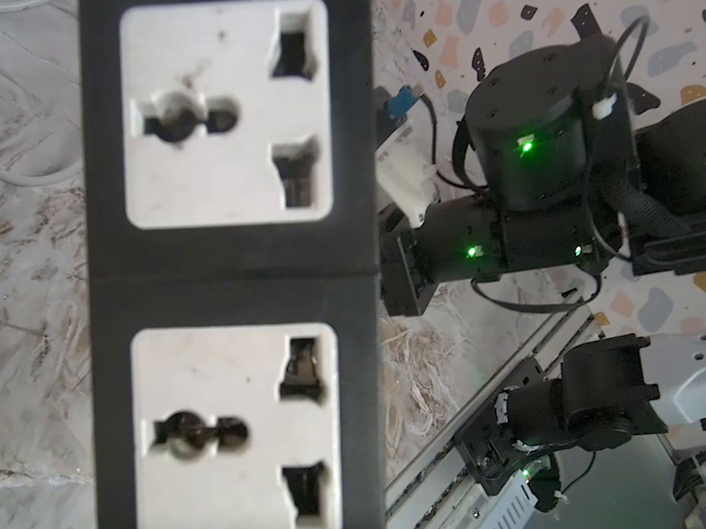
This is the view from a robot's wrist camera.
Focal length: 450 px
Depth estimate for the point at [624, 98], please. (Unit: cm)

27

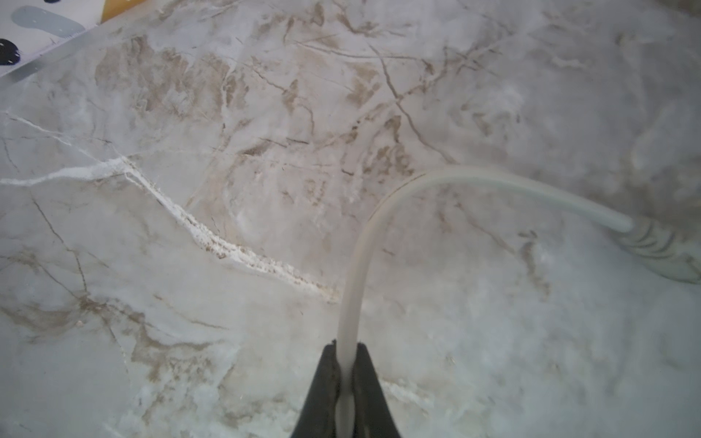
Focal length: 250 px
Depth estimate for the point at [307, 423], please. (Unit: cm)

6

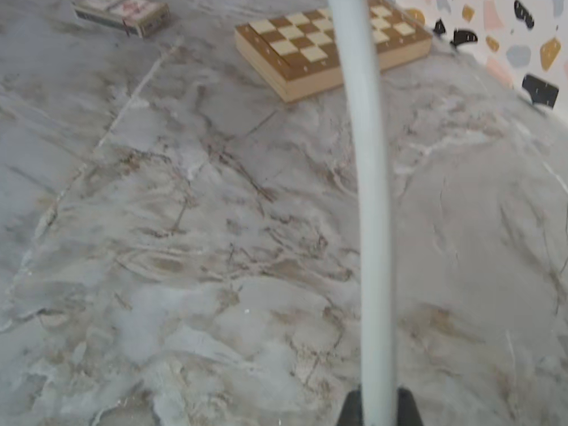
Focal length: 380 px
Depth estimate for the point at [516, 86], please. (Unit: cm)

50

